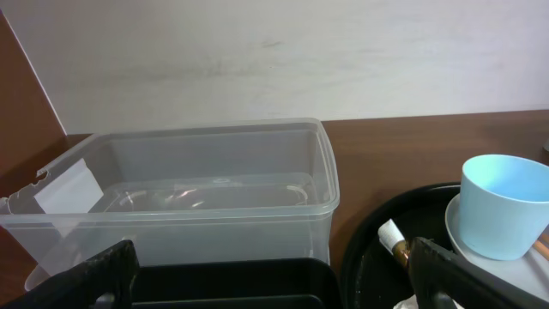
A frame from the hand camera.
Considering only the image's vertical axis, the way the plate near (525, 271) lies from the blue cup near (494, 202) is down.
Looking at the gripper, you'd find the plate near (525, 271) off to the right in this shot.
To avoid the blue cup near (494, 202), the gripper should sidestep left.
